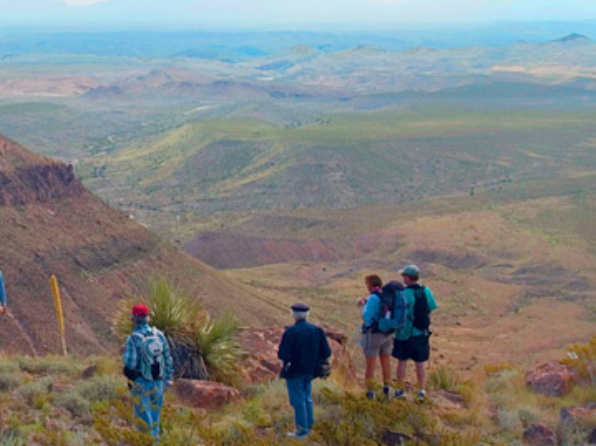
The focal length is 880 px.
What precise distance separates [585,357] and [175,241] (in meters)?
41.9

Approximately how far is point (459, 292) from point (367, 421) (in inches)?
1327

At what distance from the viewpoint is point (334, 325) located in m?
31.8

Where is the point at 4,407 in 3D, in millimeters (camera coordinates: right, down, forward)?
(-2934, 1841, 8865)

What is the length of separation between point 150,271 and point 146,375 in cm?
2240

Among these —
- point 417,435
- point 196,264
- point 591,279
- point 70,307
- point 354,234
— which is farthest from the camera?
point 354,234

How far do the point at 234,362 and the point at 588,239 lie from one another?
44016 millimetres

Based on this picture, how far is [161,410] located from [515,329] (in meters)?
29.5

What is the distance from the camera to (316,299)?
3750 centimetres

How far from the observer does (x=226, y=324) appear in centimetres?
1167

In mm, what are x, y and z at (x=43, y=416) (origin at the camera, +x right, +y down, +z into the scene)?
(-2500, 1913, 8731)

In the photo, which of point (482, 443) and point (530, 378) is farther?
point (530, 378)

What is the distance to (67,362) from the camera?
37.9ft

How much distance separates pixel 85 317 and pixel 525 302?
21.8 metres

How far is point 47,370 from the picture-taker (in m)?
11.1

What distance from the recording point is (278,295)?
36.3 meters

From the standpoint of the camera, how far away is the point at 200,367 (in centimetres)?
1129

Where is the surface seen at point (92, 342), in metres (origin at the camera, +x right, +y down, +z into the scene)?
(-5.69, 3.31, 24.49)

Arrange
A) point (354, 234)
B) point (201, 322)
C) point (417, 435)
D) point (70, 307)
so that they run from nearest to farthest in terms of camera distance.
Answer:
point (417, 435), point (201, 322), point (70, 307), point (354, 234)

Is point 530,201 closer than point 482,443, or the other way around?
point 482,443

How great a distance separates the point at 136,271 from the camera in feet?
97.8

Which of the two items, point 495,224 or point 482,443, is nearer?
point 482,443

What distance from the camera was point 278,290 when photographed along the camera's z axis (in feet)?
129
